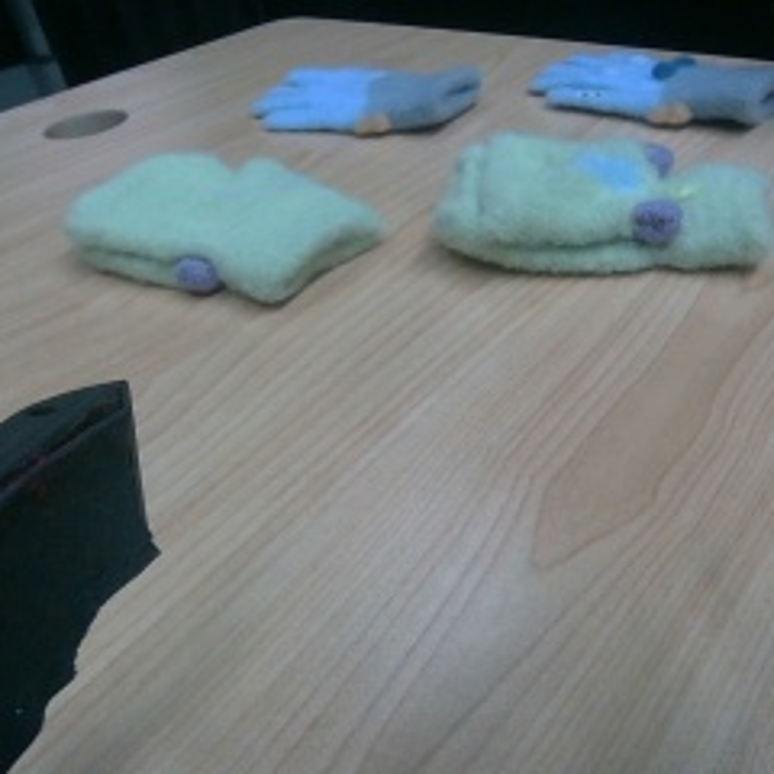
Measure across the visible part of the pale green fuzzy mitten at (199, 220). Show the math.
Real size ≈ 11.7 cm
Opposite edges: (73, 203), (370, 245)
Apparent size = √((370 − 73)² + (245 − 203)²) = 300 px
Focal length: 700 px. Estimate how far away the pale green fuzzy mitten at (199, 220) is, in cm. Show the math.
Distance from the camera = focal length × real size ÷ apparent size = 700 × 11.7 ÷ 300 = 27.3 cm
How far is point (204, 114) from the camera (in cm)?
41.5
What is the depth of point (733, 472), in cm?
16.9
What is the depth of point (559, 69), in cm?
39.7
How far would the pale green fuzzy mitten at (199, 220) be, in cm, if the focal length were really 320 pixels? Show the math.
Distance from the camera = focal length × real size ÷ apparent size = 320 × 11.7 ÷ 300 = 12.5 cm
